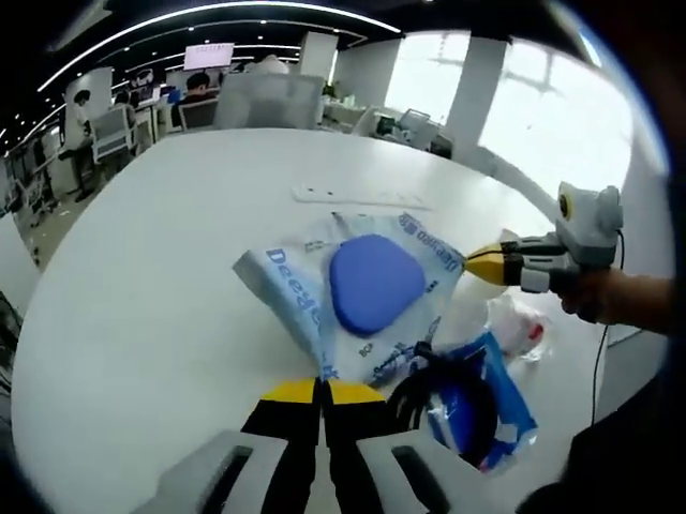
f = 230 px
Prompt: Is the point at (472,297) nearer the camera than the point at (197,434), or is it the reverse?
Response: The point at (197,434).

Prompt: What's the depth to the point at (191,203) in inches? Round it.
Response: 12 inches.

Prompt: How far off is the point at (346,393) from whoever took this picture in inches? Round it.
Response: 3 inches.

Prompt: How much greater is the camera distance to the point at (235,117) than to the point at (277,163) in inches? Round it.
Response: 13 inches.

